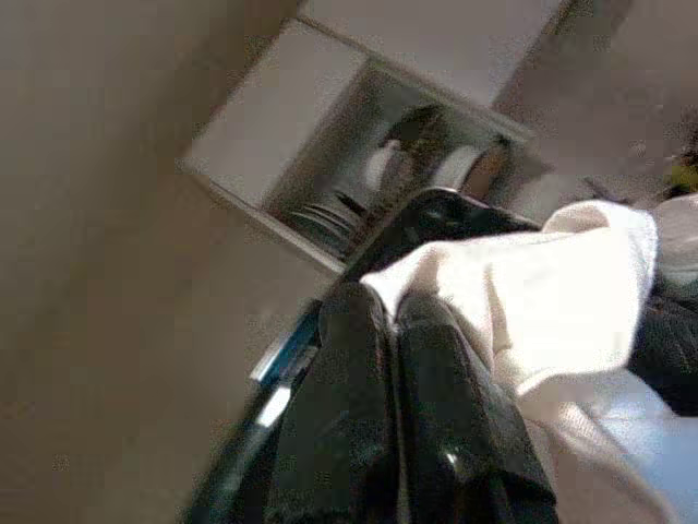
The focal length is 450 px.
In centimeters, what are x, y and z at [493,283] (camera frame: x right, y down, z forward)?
(3.0, 0.5, 9.3)

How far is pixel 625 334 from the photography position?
0.081m

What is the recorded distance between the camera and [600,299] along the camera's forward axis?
8.5 centimetres

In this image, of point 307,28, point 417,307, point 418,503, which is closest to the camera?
point 418,503

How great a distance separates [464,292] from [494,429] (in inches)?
1.38

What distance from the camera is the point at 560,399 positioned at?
0.300 feet

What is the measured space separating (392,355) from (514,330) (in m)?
0.031

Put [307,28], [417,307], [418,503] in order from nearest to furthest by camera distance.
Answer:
[418,503] → [417,307] → [307,28]

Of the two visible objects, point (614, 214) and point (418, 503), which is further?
point (614, 214)

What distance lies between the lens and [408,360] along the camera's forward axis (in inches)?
2.75

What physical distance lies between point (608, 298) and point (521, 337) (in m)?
0.018

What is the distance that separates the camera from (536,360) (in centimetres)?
8.8

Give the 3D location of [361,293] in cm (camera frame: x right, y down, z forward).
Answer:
(0.2, 0.6, 9.0)

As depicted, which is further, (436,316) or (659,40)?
(659,40)

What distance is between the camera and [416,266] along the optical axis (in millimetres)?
97

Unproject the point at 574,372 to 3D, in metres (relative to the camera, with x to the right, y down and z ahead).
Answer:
(0.042, 0.021, 0.085)

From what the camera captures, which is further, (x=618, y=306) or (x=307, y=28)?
(x=307, y=28)

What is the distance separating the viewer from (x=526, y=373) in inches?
3.46

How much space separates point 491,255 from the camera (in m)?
0.095

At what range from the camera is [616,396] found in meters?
0.092

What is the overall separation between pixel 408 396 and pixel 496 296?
3.7cm
